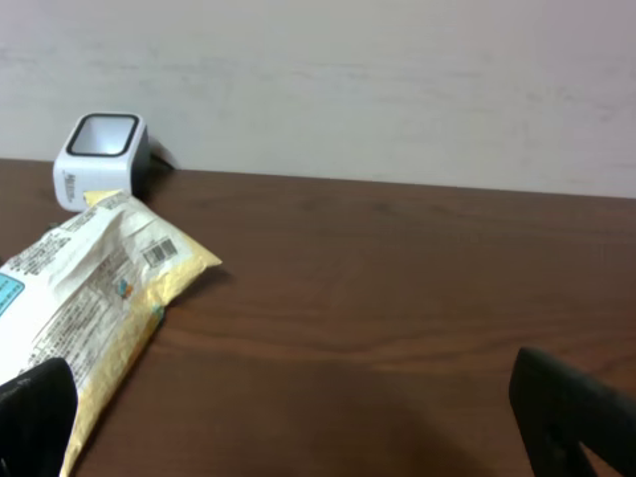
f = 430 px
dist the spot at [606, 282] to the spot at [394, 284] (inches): 8
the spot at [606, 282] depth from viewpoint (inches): 17
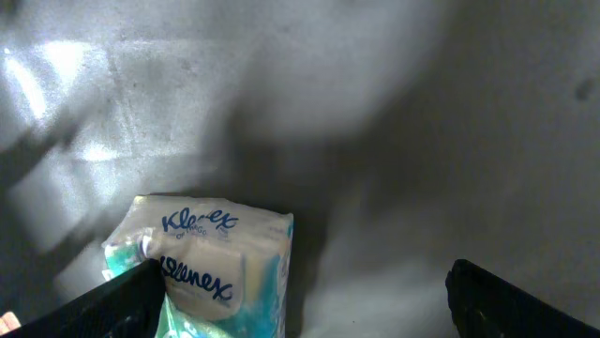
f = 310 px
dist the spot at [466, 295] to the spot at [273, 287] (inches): 2
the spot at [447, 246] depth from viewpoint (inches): 4
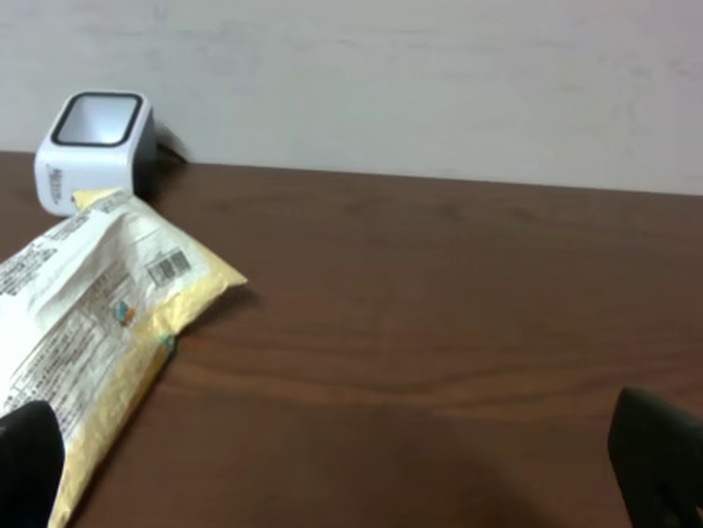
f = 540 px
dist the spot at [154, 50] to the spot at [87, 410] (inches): 16
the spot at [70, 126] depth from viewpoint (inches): 19
